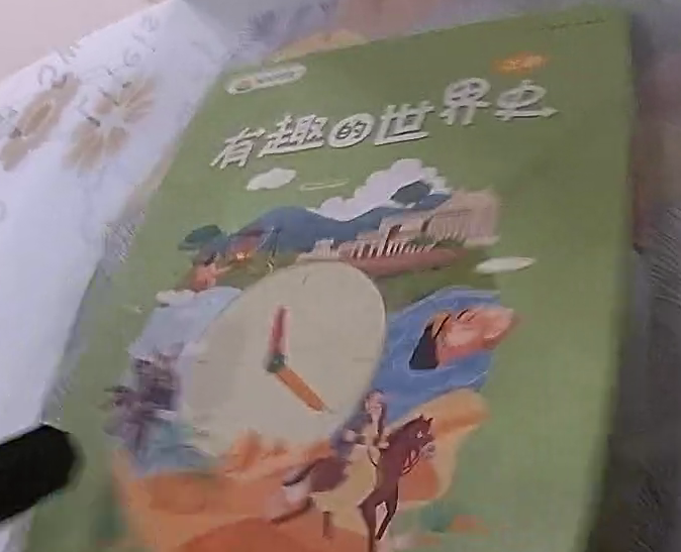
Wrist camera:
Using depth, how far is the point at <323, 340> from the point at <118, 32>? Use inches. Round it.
13 in or so.
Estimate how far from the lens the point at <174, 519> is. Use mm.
129 mm from the camera.
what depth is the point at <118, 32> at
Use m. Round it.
About 0.37 m.
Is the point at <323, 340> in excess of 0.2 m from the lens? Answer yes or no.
no
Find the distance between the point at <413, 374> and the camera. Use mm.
Roughly 120 mm.
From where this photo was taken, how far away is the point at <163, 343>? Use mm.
The camera is 164 mm from the point at <163, 343>.
